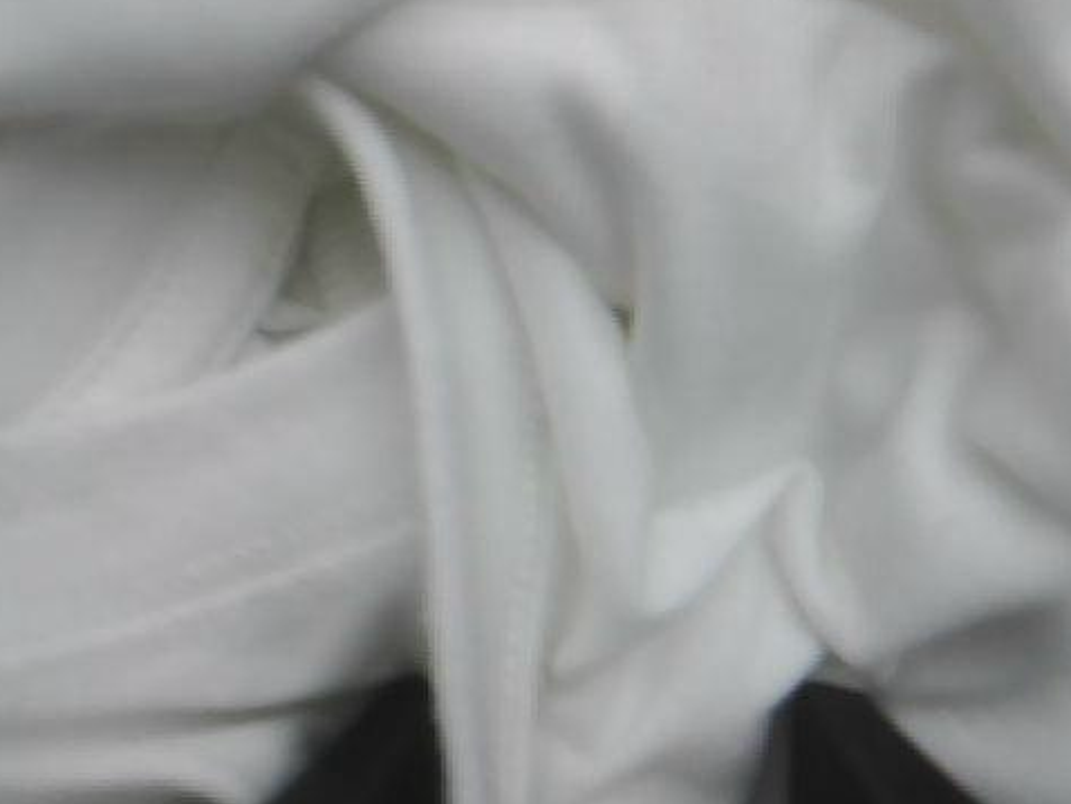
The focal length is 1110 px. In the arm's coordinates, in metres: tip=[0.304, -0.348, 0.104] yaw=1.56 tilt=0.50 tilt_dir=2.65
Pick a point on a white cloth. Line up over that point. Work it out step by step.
White cloth: pixel (809, 321)
Going straight down, the gripper lands at: (634, 757)
Offset right in the image: about 0.016 m
Offset up in the image: about 0.045 m
Image right, in the arm's axes = (cos(yaw), sin(yaw)) = (cos(1.56), sin(1.56)) = (0.011, 1.000)
Image up, in the arm's axes = (-sin(yaw), cos(yaw)) = (-1.000, 0.011)
Move = offset right * image right + offset up * image up = 0.016 * (0.011, 1.000) + 0.045 * (-1.000, 0.011) = (-0.045, 0.016) m
New position = tip + move = (0.304, -0.348) + (-0.045, 0.016) = (0.259, -0.332) m
Distance to move = sqrt((-0.045)^2 + 0.016^2) = 0.048 m
Lined up before the move (within 0.02 m)? 0.048 >= 0.02, so no
